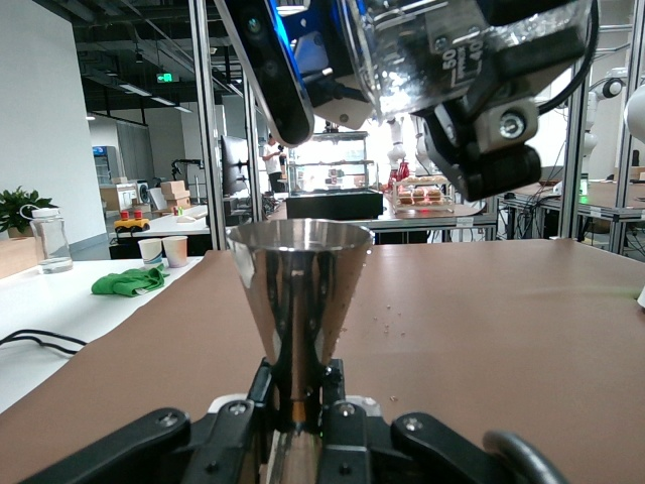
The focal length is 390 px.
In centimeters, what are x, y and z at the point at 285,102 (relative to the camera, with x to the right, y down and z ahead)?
(-2.1, -7.5, 20.3)

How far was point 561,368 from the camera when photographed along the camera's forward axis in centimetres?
51.2

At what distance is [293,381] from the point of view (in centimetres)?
12.7

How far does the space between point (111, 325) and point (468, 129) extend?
2.542 feet

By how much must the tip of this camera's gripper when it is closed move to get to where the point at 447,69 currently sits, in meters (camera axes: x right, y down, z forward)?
(0.068, -0.146, 0.020)

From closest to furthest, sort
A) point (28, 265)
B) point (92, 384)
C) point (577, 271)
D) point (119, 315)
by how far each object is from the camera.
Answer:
point (92, 384)
point (119, 315)
point (577, 271)
point (28, 265)

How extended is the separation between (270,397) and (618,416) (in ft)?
1.482

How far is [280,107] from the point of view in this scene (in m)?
0.205

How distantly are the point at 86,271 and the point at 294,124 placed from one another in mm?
1224

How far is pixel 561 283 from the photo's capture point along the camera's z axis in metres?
0.844

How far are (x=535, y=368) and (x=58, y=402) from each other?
61.5cm

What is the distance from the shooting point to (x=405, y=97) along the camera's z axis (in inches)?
7.76

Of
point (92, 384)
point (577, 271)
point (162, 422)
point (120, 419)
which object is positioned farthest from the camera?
point (577, 271)

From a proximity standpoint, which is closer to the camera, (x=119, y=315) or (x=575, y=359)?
(x=575, y=359)

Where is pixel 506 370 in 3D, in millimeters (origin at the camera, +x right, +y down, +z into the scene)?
(240, 165, 515)

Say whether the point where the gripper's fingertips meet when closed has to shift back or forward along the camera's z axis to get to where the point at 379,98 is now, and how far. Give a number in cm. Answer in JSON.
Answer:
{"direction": "forward", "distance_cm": 3.3}

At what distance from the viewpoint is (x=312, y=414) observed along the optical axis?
134 millimetres

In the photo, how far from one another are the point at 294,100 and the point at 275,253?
0.124 meters

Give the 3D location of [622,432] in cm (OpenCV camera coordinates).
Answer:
(30.0, 18.7, 39.2)

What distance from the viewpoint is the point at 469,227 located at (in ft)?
6.265

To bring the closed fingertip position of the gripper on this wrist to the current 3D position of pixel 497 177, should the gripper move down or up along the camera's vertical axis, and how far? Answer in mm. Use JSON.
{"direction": "up", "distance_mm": 100}

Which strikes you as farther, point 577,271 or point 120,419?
point 577,271

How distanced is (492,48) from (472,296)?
68.7 cm

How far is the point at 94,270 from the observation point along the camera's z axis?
1.201 meters

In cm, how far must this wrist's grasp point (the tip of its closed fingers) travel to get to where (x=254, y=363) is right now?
42.2

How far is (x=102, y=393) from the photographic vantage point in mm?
502

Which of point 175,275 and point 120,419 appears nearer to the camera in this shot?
point 120,419
